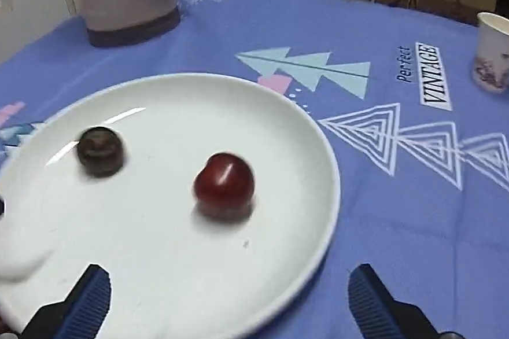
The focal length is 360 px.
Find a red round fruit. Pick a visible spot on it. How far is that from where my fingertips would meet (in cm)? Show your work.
Where the fingertips would meet: pixel (231, 275), depth ≈ 12.9 cm
Red round fruit: pixel (224, 187), depth ≈ 21.4 cm
Forward = object depth − fingertip depth = 21.4 − 12.9 = 8.5 cm
Right of the fingertips ≈ -0.3 cm
Down from the fingertips ≈ -3.1 cm
Total distance = √(forward² + right² + down²) = √(8.5² + (-0.3)² + (-3.1)²) = 9.1 cm
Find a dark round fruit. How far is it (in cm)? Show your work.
Pixel: (100, 150)
Edges: (92, 127), (109, 177)
Size in pixels = √((109 − 92)² + (177 − 127)²) = 53 px
True size ≈ 4.3 cm
Distance from the camera = focal length × true size ÷ size in pixels = 360 × 4.3 ÷ 53 = 29.2 cm
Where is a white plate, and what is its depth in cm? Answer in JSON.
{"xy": [176, 253], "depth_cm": 22.0}
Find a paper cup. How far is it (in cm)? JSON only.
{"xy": [497, 59], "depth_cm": 30.8}
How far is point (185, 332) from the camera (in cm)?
17.3
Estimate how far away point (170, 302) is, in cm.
19.5
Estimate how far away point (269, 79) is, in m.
0.38
